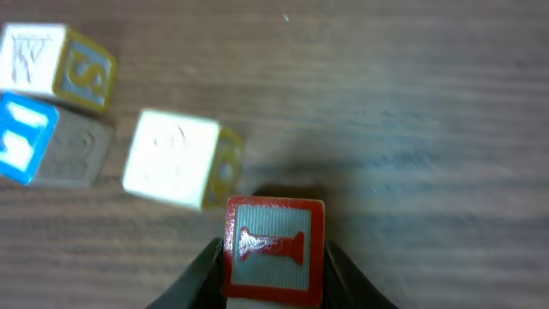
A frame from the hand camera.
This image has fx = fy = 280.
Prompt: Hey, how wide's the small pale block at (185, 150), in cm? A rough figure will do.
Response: Approx. 4 centimetres.

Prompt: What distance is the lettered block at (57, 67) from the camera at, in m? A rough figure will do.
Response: Approx. 0.11 metres.

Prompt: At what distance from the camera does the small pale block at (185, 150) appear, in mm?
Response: Approx. 93 millimetres.

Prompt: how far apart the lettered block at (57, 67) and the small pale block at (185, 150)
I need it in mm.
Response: Approx. 69 millimetres.

